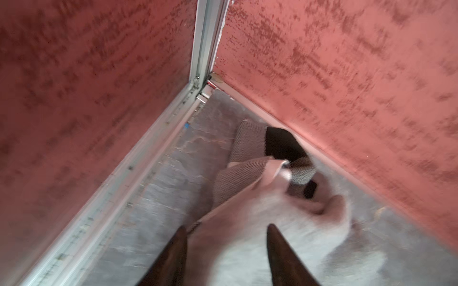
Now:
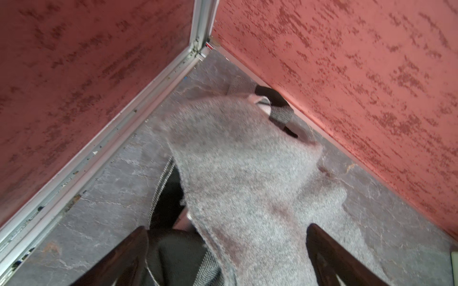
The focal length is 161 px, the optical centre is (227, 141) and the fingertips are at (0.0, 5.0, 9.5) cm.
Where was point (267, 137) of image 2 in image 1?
[301, 236]
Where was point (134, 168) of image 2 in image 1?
[127, 256]
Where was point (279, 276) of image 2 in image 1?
out of view
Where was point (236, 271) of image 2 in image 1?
out of view
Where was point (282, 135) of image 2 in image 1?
[316, 228]
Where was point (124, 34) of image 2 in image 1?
[109, 106]
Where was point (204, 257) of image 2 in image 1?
out of view
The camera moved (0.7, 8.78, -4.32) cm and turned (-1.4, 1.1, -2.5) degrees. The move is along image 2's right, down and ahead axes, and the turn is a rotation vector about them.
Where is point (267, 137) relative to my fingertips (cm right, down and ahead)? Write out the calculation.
Match in image 1: (301, 236)
Lens distortion: small
With the camera's turn undone = (301, 236) rotated by (1.4, -1.1, 2.5) degrees = (292, 233)
Shift in y = 233 - 137 = 96 px
Pixels from centre = 233 - 141 = 92 px
Depth = (focal length · move down - pixels from centre · move ahead) / shift = (161 · 8.78 - 92 · (-4.32)) / 96 = (1413.58 - (-397.44)) / 96 = 1811.02 / 96 = 18.9 cm
Right of the camera = (x - centre x) · depth / focal length = (267 - 227) · 18.9 / 161 = 4.7 cm
Down from the camera = (y - centre y) · depth / focal length = (137 - 141) · 18.9 / 161 = -0.5 cm
From the fingertips = (right, down, depth) - fingertips = (4.7, -0.5, 18.9) - (0.0, 5.0, 9.5) = (4.7, -5.5, 9.4) cm
Between the fingers? no
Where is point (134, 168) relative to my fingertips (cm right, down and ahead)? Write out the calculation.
Match in image 1: (127, 256)
Lens distortion: small
With the camera's turn undone = (127, 256) rotated by (1.4, -1.1, 2.5) degrees = (120, 247)
Shift in y = 247 - 168 = 79 px
Pixels from centre = 247 - 141 = 106 px
Depth = (focal length · move down - pixels from centre · move ahead) / shift = (161 · 8.78 - 106 · (-4.32)) / 79 = (1413.58 - (-457.92)) / 79 = 1871.5 / 79 = 23.7 cm
Right of the camera ≈ -13.8 cm
Down from the camera ≈ 3.6 cm
From the fingertips = (right, down, depth) - fingertips = (-13.8, 3.6, 23.7) - (0.0, 5.0, 9.5) = (-13.8, -1.4, 14.2) cm
Between the fingers? no
